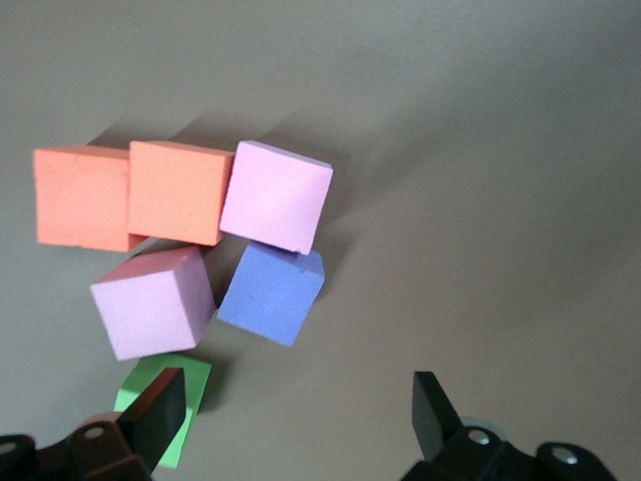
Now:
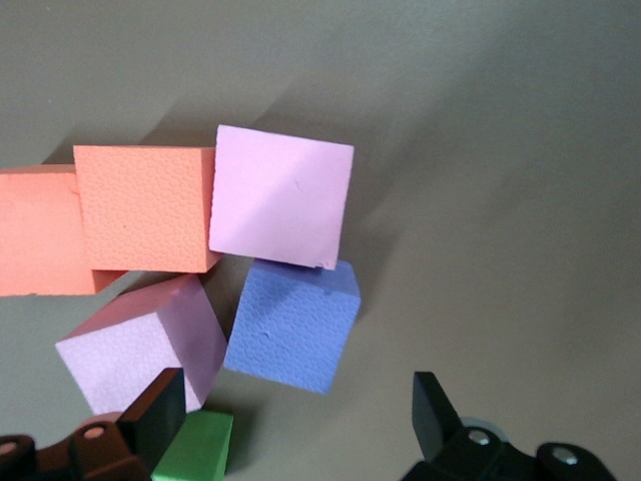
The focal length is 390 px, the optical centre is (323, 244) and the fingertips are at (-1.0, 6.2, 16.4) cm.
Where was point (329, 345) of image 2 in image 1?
[297, 309]
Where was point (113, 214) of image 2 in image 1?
[152, 195]
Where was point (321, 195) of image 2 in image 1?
[305, 200]
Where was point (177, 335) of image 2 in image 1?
[184, 290]
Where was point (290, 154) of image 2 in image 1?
[288, 167]
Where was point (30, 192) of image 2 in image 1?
[92, 170]
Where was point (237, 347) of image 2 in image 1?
[230, 303]
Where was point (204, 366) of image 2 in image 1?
[200, 316]
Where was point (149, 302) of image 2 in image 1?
[166, 262]
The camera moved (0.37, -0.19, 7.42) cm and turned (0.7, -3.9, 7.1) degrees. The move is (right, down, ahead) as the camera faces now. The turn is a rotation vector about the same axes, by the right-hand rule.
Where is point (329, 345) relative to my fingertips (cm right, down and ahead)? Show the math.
Same point in image 1: (297, 309)
Lens distortion: small
With the camera's turn undone = (297, 309) rotated by (-0.7, 3.9, -7.1) degrees = (332, 315)
Shift in y = 315 - 345 = -30 px
Pixels from centre = 315 - 244 = 71 px
Depth = (focal length * move down - pixels from centre * move ahead) / shift = (390 * (-0.19) - 71 * 7.42) / (-30) = (-74.1 - 526.82) / (-30) = -600.92 / (-30) = 20.0 cm
Right of the camera = (x - centre x) * depth / focal length = (329 - 323) * 20.0 / 390 = 0.3 cm
Down from the camera = (y - centre y) * depth / focal length = (345 - 244) * 20.0 / 390 = 5.2 cm
From the fingertips = (right, down, depth) - fingertips = (0.3, 5.2, 20.0) - (-1.0, 6.2, 16.4) = (1.3, -1.0, 3.6) cm
Would the fingertips close on that exact spot? no
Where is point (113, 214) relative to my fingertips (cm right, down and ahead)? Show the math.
Same point in image 1: (152, 195)
Lens distortion: small
With the camera's turn undone = (152, 195) rotated by (-0.7, 3.9, -7.1) degrees = (179, 220)
Shift in x = 179 - 113 = 66 px
Pixels from centre = 179 - 323 = -144 px
Depth = (focal length * move right - pixels from centre * move ahead) / shift = (390 * 0.37 - (-144) * 7.42) / 66 = (144.3 - (-1068.48)) / 66 = 1212.78 / 66 = 18.4 cm
Right of the camera = (x - centre x) * depth / focal length = (113 - 323) * 18.4 / 390 = -9.9 cm
Down from the camera = (y - centre y) * depth / focal length = (214 - 244) * 18.4 / 390 = -1.4 cm
From the fingertips = (right, down, depth) - fingertips = (-9.9, -1.4, 18.4) - (-1.0, 6.2, 16.4) = (-8.9, -7.6, 2.0) cm
Would the fingertips close on that exact spot? no
